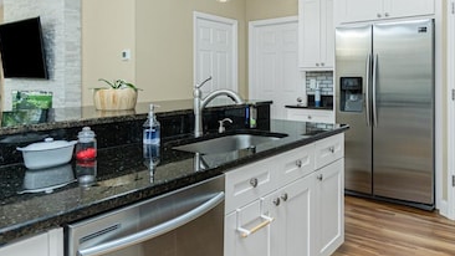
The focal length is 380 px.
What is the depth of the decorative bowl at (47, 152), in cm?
145.3
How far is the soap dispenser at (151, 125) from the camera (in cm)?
187.1
